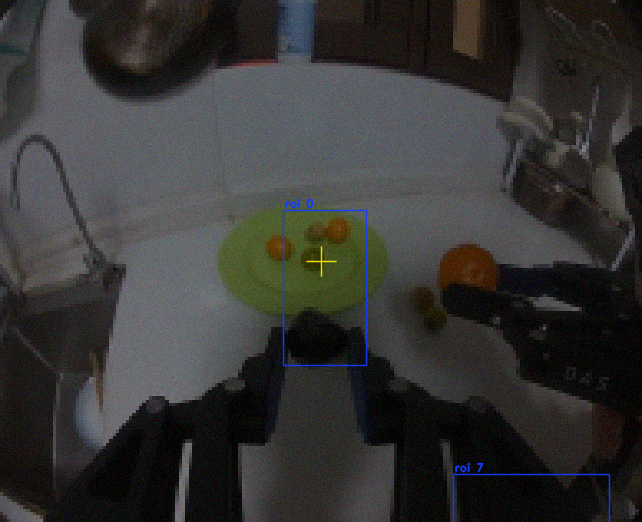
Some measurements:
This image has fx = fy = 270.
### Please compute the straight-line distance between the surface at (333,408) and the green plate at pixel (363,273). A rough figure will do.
0.17 m

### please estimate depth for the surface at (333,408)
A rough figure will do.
0.21 m

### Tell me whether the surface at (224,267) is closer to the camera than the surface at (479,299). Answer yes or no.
No

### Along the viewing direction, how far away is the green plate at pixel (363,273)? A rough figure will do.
0.33 m

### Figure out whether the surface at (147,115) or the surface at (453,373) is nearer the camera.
The surface at (453,373)

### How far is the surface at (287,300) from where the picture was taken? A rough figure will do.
0.29 m

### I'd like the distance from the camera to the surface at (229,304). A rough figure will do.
0.29 m

